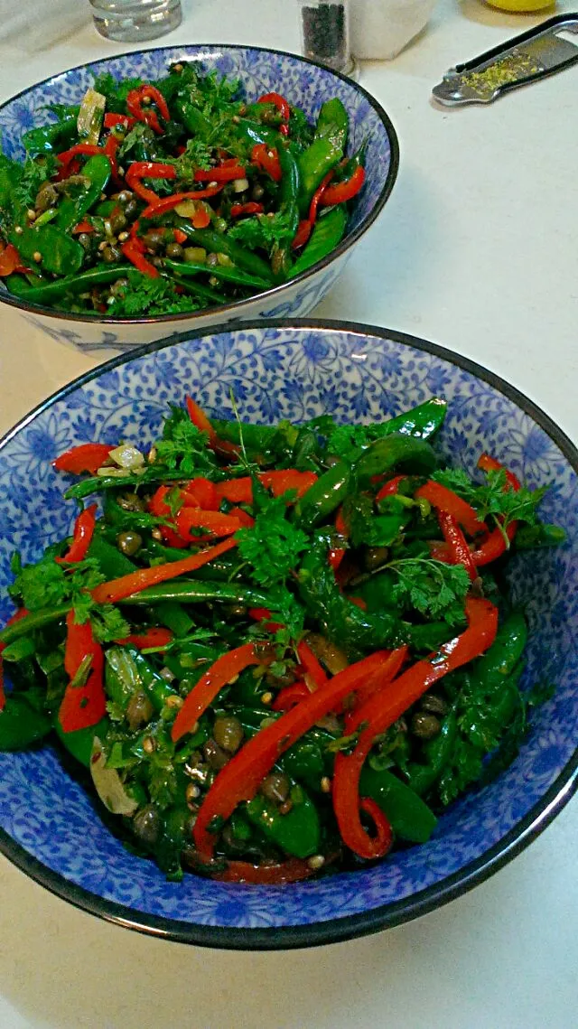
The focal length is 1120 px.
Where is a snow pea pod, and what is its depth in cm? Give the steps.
Pixel: (200, 593)
Edges: (126, 597), (266, 594)
Apparent span = √((266 - 126)² + (597 - 594)²) = 140 px
Actual span ≈ 5.4 cm
Depth = focal length · actual span / apparent span = 1120 · 5.4 / 140 = 43.2 cm
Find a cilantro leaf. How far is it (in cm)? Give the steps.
Pixel: (495, 496)
Edges: (433, 475), (536, 510)
Apparent span = √((536 - 433)² + (510 - 475)²) = 109 px
Actual span ≈ 4.3 cm
Depth = focal length · actual span / apparent span = 1120 · 4.3 / 109 = 44.2 cm
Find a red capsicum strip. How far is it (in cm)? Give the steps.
Pixel: (391, 713)
Edges: (338, 822), (477, 600)
Apparent span = √((477 - 338)² + (822 - 600)²) = 262 px
Actual span ≈ 9.5 cm
Depth = focal length · actual span / apparent span = 1120 · 9.5 / 262 = 40.6 cm
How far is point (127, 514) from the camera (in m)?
0.467
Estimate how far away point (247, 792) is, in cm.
40.0
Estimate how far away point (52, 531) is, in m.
0.492
